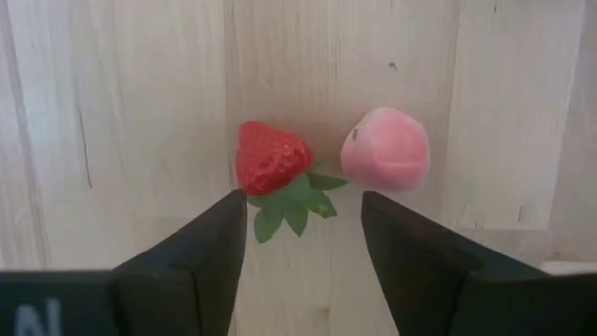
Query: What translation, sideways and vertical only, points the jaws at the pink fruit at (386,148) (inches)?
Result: Jog 1.0 inches right and 0.8 inches up.
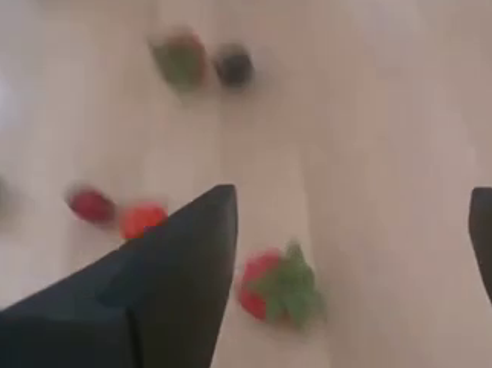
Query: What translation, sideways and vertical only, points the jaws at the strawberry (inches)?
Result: Jog 1.0 inches left and 3.3 inches down.
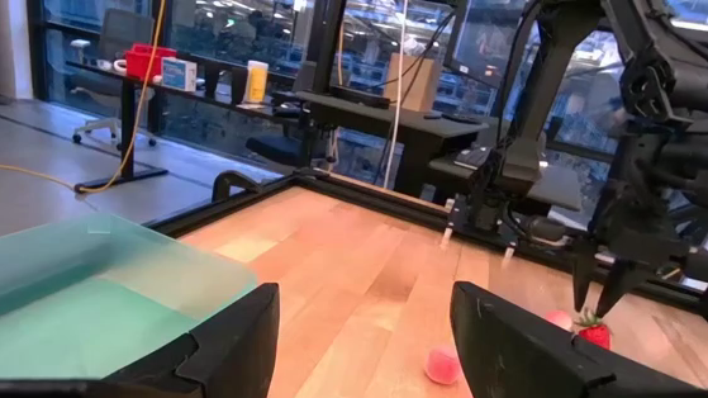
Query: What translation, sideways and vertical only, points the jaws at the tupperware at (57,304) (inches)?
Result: Jog 9.6 inches left and 4.8 inches down.
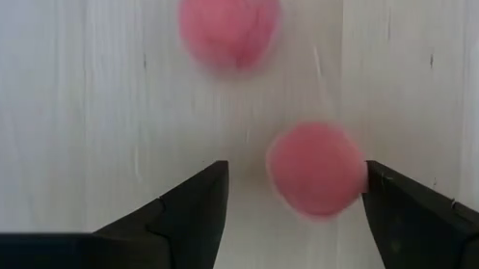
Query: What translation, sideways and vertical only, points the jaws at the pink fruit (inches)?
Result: Jog 0.2 inches right and 0.3 inches up.
